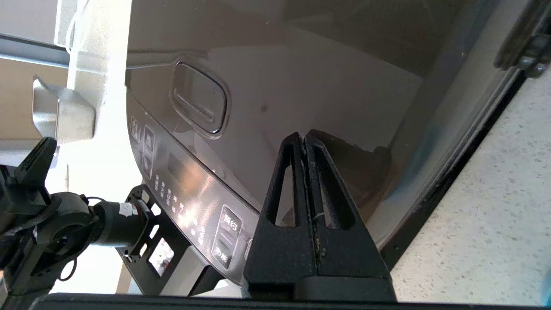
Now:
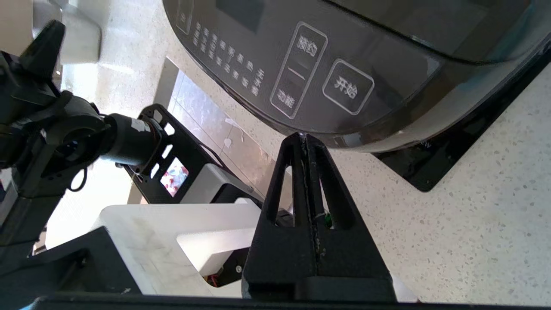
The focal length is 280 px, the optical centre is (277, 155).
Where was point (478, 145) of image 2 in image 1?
[420, 237]
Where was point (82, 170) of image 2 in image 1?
[71, 261]
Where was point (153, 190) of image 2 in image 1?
[141, 269]
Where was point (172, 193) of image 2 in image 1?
[160, 273]
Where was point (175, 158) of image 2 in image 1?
[162, 238]
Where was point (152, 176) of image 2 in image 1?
[141, 256]
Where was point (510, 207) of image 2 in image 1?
[455, 296]
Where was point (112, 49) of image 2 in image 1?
[105, 128]
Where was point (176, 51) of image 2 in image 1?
hidden
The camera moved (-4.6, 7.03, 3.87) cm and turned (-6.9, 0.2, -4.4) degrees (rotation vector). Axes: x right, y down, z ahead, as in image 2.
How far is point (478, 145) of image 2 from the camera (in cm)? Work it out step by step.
Match in image 1: (420, 237)
Lens distortion: small
Without the rotation = (420, 237) rotated by (6.9, -0.2, 4.4) degrees = (409, 212)
Shift in x = 409 - 478 = -69 px
Pixels from centre = 409 - 277 = 132 px
Depth = (focal length * move right - pixels from centre * move ahead) / shift = (280 * (-4.6) - 132 * 3.87) / (-69) = (-1288 - 510.84) / (-69) = -1798.84 / (-69) = 26.1 cm
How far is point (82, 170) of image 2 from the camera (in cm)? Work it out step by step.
Match in image 1: (71, 261)
Lens distortion: small
Without the rotation = (71, 261) rotated by (6.9, -0.2, 4.4) degrees = (70, 209)
Shift in y = 209 - 170 = 39 px
Pixels from centre = 209 - 155 = 54 px
Depth = (focal length * move down - pixels from centre * move ahead) / shift = (280 * 7.03 - 54 * 3.87) / 39 = (1968.4 - 208.98) / 39 = 1759.42 / 39 = 45.1 cm
